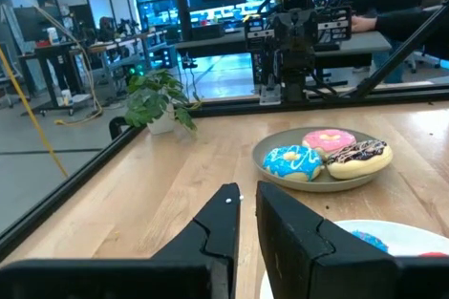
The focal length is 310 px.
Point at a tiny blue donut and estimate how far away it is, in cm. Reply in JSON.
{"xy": [292, 161], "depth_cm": 42.8}
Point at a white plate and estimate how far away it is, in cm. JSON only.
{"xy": [409, 241], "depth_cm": 29.1}
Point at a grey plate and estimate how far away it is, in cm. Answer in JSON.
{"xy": [326, 184], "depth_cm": 38.9}
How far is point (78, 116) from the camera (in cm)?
374.8
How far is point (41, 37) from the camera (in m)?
3.942
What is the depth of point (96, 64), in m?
4.034
